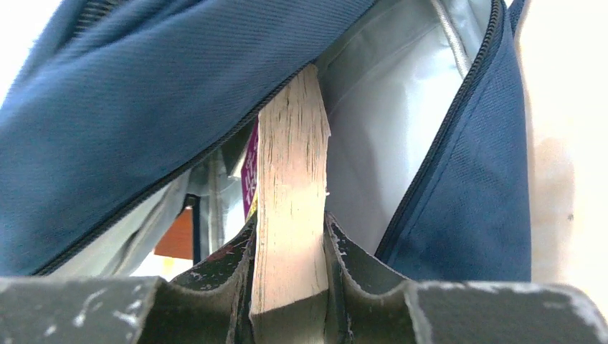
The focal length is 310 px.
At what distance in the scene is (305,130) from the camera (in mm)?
133

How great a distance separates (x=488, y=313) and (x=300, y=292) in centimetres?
8.1

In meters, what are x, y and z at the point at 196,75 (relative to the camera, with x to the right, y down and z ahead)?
(-0.033, -0.030, 0.094)

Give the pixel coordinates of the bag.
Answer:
(387, 129)

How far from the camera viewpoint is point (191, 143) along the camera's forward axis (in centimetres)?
11.0

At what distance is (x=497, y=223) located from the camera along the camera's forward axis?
137mm

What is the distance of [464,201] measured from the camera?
134 mm

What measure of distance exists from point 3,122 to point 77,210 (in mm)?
32

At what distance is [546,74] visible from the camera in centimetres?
14.5

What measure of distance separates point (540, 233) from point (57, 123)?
0.184 meters

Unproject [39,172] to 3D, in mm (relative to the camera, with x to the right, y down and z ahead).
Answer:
(-75, 0, 86)

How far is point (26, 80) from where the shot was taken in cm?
8.3

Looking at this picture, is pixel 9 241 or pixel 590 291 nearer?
pixel 9 241

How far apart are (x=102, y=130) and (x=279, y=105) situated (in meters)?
0.068

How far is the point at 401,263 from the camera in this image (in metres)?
0.132

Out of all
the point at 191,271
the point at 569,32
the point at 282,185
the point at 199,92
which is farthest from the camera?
the point at 569,32

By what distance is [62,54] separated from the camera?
83 mm

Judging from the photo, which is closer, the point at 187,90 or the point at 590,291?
the point at 187,90
